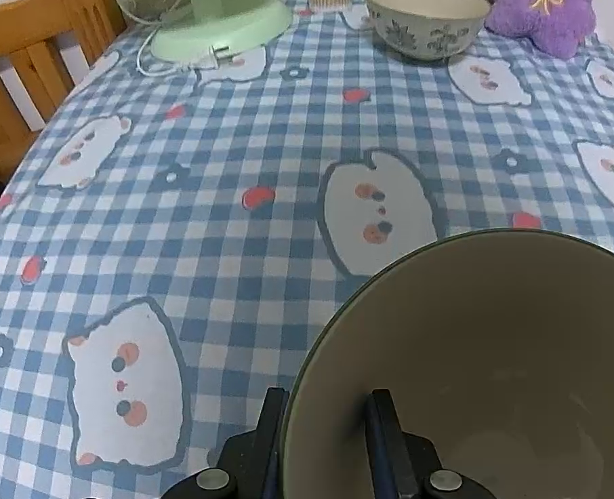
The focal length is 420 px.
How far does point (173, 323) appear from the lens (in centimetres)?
23.5

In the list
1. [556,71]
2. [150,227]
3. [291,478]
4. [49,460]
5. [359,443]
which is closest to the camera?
[291,478]

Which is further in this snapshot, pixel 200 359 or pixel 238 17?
pixel 238 17

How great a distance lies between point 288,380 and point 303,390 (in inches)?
4.67

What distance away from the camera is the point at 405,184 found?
0.285m

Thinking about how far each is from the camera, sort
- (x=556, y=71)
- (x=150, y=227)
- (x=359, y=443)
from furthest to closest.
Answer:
(x=556, y=71) > (x=150, y=227) > (x=359, y=443)

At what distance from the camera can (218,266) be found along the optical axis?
0.839 feet

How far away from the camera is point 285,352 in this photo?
0.220 meters

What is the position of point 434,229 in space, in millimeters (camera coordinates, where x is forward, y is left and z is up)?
(262, -82, 14)

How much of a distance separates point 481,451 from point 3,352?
29.6 cm

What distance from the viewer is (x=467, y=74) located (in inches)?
14.64

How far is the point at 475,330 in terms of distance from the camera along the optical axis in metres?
0.126

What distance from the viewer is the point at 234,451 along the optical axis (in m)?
0.085

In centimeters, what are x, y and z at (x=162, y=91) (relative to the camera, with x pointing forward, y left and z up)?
(38.3, 14.5, 16.1)

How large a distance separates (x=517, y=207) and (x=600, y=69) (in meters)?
0.296

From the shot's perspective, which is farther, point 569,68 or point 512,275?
point 569,68

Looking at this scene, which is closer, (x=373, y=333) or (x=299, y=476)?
(x=299, y=476)

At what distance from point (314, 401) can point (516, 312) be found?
0.238 ft

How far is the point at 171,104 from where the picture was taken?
0.368m

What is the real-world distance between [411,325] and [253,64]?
35.8cm

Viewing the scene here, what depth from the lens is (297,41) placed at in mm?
418

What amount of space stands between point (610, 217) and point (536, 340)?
0.708 ft

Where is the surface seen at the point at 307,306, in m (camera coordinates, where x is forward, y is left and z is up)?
(0.235, 0.000, -0.032)
